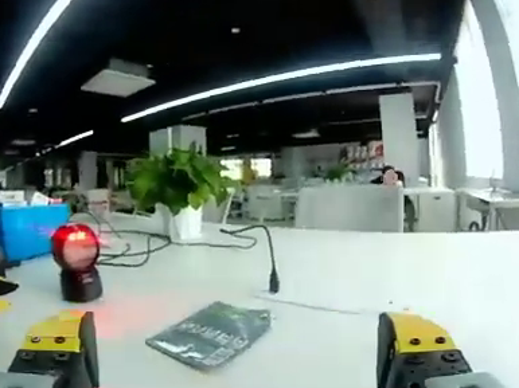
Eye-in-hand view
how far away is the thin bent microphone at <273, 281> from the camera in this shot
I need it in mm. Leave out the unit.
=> 474
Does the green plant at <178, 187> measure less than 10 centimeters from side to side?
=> No
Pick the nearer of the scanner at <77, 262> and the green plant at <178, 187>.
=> scanner
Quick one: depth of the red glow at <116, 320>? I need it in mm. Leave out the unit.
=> 359
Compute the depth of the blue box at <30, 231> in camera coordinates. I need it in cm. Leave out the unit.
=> 60.3
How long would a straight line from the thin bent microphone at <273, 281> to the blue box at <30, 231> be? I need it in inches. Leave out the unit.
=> 25.6
